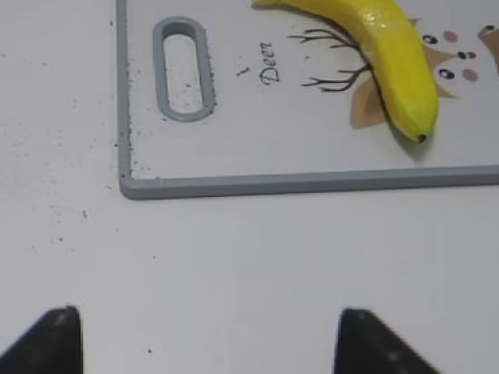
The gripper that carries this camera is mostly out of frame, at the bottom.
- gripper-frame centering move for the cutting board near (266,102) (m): right by 0.045, then down by 0.035
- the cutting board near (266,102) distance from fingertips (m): 0.355
